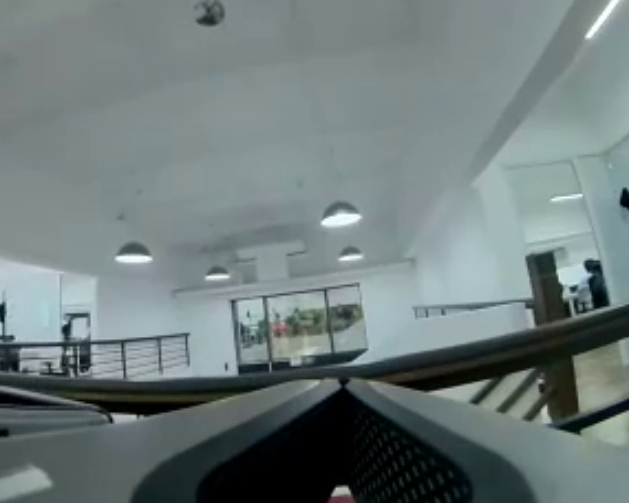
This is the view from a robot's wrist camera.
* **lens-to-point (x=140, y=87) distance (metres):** 2.96
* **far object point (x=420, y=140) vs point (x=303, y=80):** point (x=420, y=140)
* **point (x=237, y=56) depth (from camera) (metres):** 2.79
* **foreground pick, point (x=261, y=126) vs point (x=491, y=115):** point (x=491, y=115)
